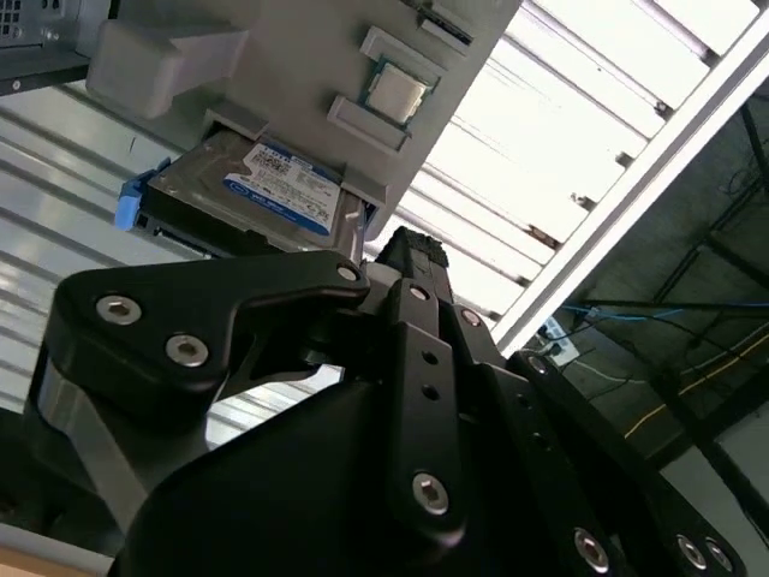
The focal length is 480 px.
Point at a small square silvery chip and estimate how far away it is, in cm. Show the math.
Location: (397, 93)
Opposite edges: (373, 81), (418, 106)
Apparent size = √((418 − 373)² + (106 − 81)²) = 51 px
Real size ≈ 3.4 cm
Distance = focal length × real size / apparent size = 480 × 3.4 / 51 = 32.0 cm
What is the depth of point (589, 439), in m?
0.098
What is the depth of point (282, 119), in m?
0.328
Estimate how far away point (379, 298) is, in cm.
12.0
